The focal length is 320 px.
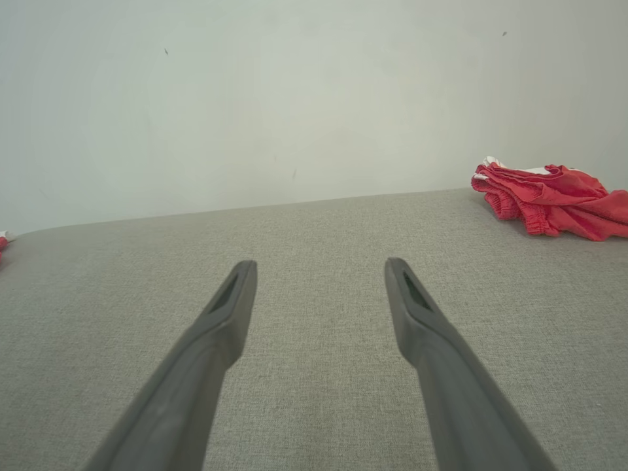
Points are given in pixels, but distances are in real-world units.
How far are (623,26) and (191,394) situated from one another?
75.9cm

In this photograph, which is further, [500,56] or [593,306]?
[500,56]

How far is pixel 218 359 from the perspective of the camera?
3.04 inches

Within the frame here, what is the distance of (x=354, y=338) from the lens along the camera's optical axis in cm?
24.1

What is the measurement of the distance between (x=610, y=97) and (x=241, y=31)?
0.641 metres

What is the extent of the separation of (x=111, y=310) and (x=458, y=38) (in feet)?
2.038

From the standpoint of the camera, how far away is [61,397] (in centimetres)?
24.1

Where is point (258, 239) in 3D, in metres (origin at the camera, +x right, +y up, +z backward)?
(-0.066, -0.004, -0.399)

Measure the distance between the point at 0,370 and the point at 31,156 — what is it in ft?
2.042

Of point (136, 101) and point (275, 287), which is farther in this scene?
point (136, 101)

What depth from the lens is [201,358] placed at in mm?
72

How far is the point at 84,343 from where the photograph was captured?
0.929 ft

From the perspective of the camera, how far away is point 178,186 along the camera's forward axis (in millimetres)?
701

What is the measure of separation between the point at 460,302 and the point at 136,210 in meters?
0.717

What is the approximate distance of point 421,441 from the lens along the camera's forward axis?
17.4 cm

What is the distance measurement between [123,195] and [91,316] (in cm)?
49.0

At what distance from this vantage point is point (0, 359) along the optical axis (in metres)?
0.284

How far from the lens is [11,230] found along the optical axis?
80.9cm

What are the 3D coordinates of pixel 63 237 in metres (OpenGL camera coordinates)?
(-0.393, -0.004, -0.518)

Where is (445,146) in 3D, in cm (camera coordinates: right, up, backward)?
(24.8, 16.7, -59.5)

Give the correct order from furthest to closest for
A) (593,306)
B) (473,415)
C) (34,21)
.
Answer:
1. (34,21)
2. (593,306)
3. (473,415)

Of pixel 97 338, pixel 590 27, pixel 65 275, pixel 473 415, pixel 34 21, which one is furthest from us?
pixel 34 21

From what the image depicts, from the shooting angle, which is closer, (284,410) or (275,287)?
(284,410)
